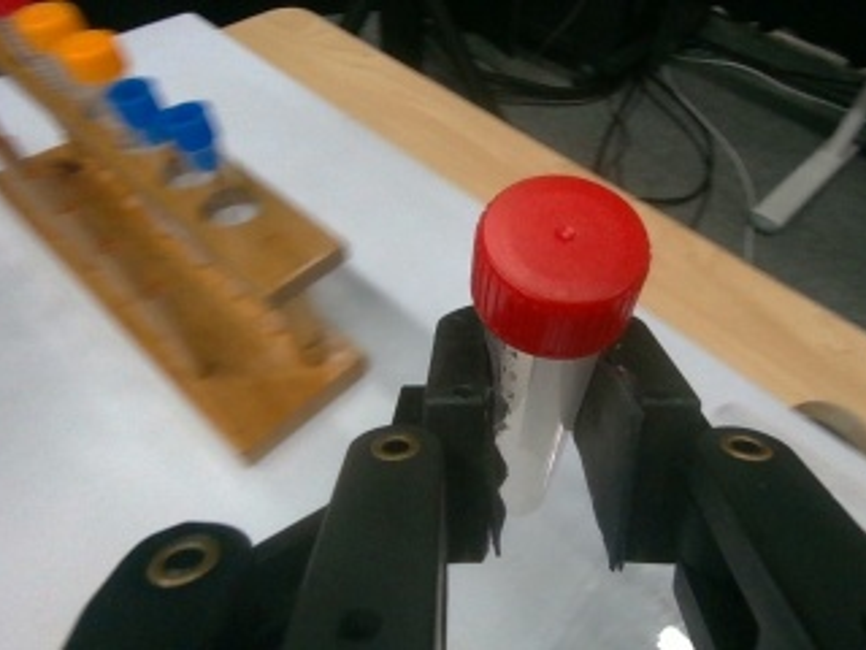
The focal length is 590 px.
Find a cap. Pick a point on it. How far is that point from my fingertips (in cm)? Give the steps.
Where the fingertips would meet: at (524, 358), depth ≈ 11.2 cm
Cap: at (561, 264), depth ≈ 5.7 cm
Forward = object depth − fingertip depth = 5.7 − 11.2 = -5.5 cm
Right of the fingertips ≈ -0.1 cm
Down from the fingertips ≈ -1.2 cm
Distance = √(forward² + right² + down²) = √((-5.5)² + (-0.1)² + (-1.2)²) = 5.6 cm
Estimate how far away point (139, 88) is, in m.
0.203
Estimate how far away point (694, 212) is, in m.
1.308
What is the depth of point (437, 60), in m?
1.523
